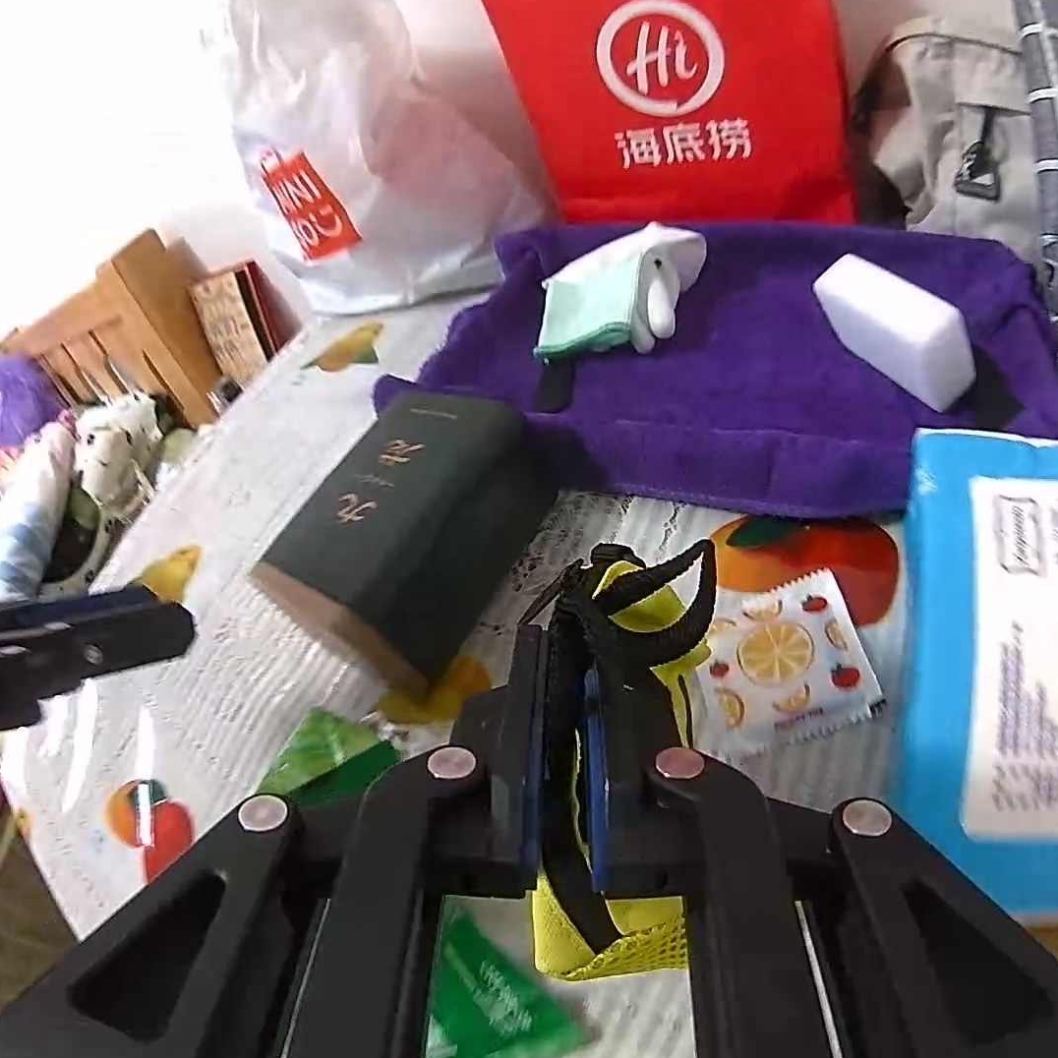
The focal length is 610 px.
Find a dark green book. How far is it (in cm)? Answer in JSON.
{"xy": [405, 529], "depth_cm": 22.2}
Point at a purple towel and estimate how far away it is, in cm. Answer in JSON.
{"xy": [749, 391], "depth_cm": 30.4}
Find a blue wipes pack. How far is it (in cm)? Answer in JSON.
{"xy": [1034, 668], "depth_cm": 12.2}
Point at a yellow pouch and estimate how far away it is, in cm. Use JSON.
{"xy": [631, 913], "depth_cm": 8.7}
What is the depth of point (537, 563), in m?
0.276
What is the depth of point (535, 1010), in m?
0.138
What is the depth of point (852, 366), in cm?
29.2
